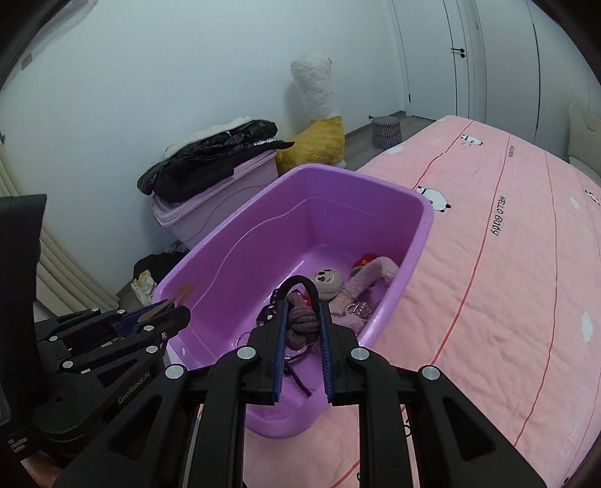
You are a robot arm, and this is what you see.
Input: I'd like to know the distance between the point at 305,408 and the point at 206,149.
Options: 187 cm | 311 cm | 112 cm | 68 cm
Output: 112 cm
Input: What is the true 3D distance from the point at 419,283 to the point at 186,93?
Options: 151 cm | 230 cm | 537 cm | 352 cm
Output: 151 cm
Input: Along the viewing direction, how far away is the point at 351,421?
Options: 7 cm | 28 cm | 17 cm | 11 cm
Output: 28 cm
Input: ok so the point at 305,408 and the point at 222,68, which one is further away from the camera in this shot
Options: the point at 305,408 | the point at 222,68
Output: the point at 222,68
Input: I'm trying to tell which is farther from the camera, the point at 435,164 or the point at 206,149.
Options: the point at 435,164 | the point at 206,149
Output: the point at 206,149
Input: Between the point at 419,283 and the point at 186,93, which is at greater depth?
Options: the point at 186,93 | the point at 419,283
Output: the point at 186,93
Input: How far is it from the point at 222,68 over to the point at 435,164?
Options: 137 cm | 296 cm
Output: 137 cm
